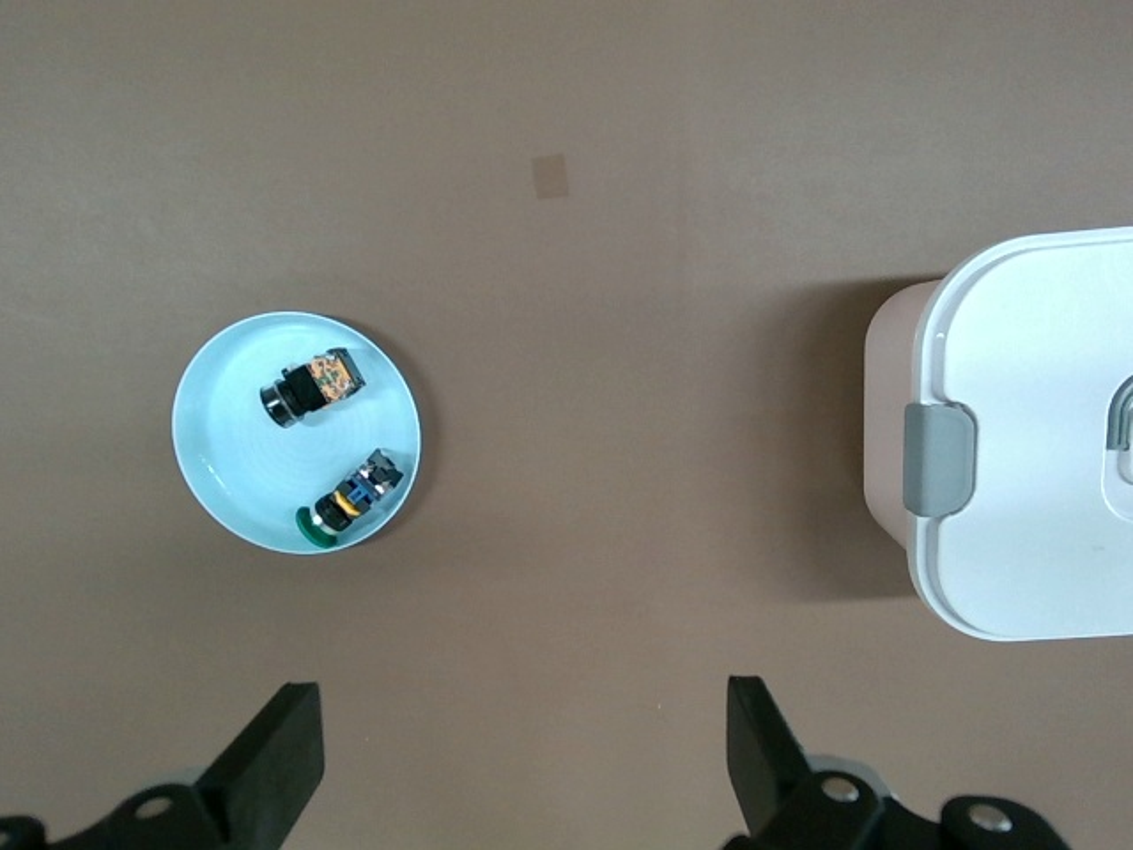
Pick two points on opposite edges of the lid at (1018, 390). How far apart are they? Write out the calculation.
Actual size ≈ 23.0 cm
Edges: (1018, 239), (1018, 638)
Size in pixels = 638 − 239 = 399 px
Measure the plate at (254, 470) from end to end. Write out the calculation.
Actual size ≈ 18.4 cm
Edges: (208, 344), (384, 521)
Size in pixels = √((384 − 208)² + (521 − 344)²) = 250 px
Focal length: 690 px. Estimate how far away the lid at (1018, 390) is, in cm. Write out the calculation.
Depth = focal length × actual size / size in pixels = 690 × 23.0 / 399 = 39.8 cm
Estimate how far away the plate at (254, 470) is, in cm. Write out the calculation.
Depth = focal length × actual size / size in pixels = 690 × 18.4 / 250 = 50.8 cm
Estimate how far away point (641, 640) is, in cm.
56.8
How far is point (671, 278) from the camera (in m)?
0.514
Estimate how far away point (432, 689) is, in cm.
57.3
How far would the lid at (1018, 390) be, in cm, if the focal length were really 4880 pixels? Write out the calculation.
Depth = focal length × actual size / size in pixels = 4880 × 23.0 / 399 = 281.3 cm
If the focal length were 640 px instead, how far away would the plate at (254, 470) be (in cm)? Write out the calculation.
Depth = focal length × actual size / size in pixels = 640 × 18.4 / 250 = 47.1 cm
